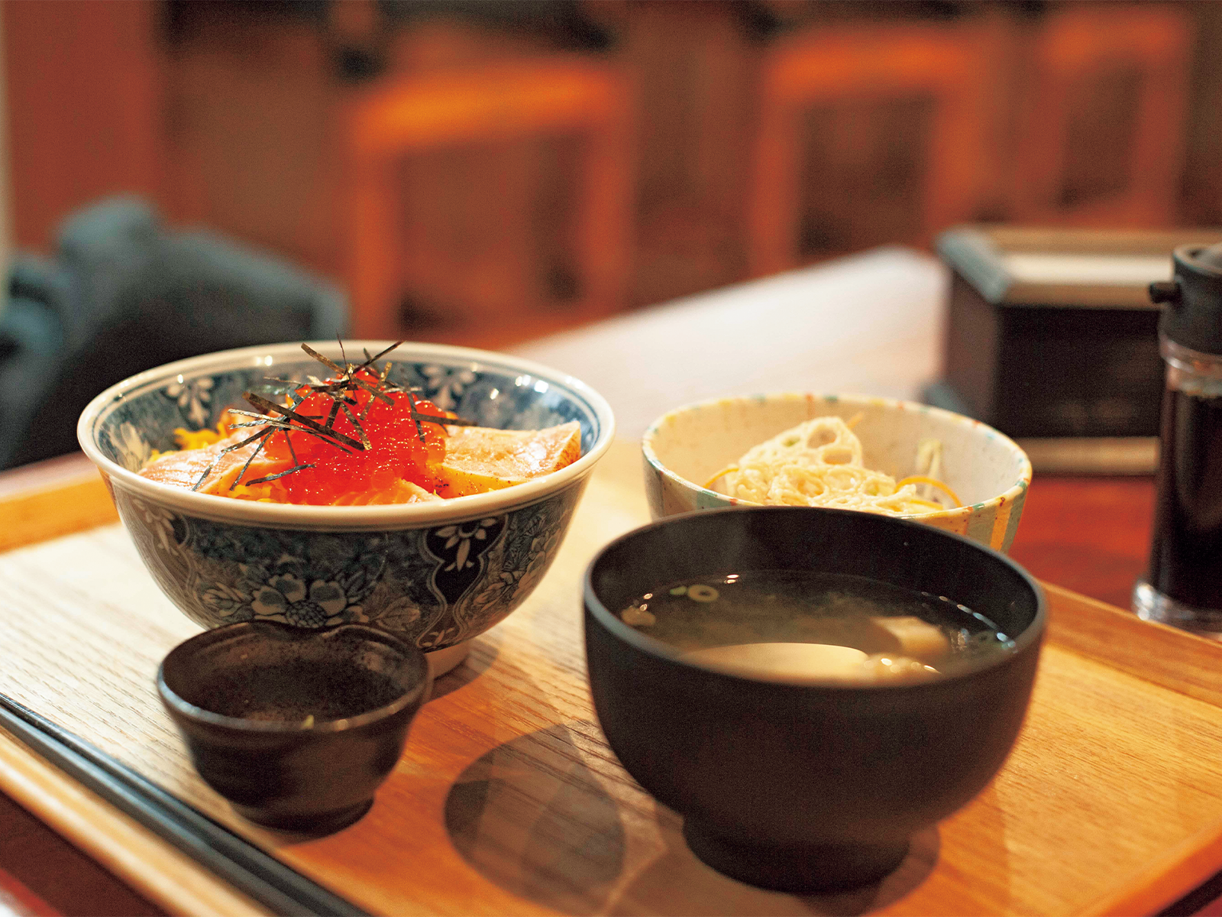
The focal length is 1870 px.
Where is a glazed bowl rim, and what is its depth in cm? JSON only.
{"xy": [341, 515], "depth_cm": 50.8}
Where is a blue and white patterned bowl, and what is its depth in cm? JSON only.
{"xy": [345, 543], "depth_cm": 51.6}
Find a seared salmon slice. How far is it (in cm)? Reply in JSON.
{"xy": [505, 456], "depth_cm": 57.7}
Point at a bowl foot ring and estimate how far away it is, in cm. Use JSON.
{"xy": [796, 862], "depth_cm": 47.1}
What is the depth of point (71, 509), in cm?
69.8
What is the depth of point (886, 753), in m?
0.442
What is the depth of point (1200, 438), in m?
0.628
